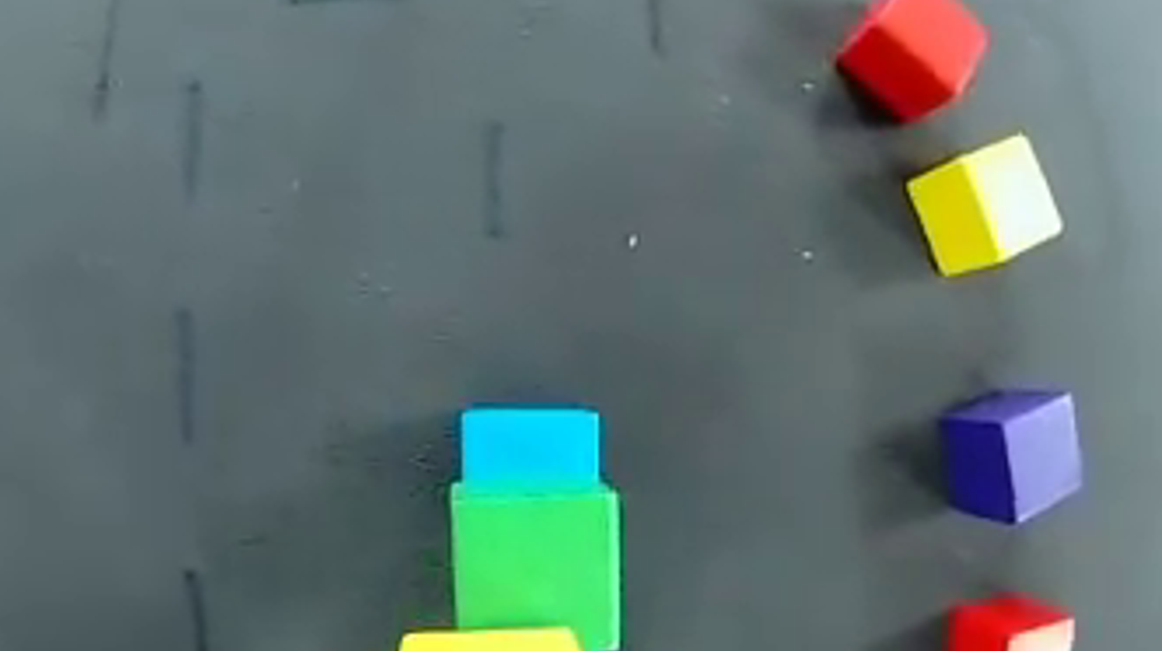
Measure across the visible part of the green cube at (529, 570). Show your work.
Real span ≈ 2.9 cm
Opposite edges: (456, 570), (617, 570)
Apparent span = 617 − 456 = 161 px
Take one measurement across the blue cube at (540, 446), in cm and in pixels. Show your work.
Real span ≈ 3.0 cm
Opposite edges: (460, 446), (600, 446)
Apparent span = 600 − 460 = 140 px
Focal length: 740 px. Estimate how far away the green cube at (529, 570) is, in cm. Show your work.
Distance from the camera = focal length × real span ÷ apparent span = 740 × 2.9 ÷ 161 = 13.3 cm
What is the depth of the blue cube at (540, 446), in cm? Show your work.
Distance from the camera = focal length × real span ÷ apparent span = 740 × 3.0 ÷ 140 = 15.9 cm
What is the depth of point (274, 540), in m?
0.19
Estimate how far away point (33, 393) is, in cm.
18.5
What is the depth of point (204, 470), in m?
0.19
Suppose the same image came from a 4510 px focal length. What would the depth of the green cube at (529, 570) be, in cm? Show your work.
Distance from the camera = focal length × real span ÷ apparent span = 4510 × 2.9 ÷ 161 = 81.2 cm
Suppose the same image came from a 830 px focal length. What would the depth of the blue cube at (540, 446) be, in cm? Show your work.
Distance from the camera = focal length × real span ÷ apparent span = 830 × 3.0 ÷ 140 = 17.8 cm
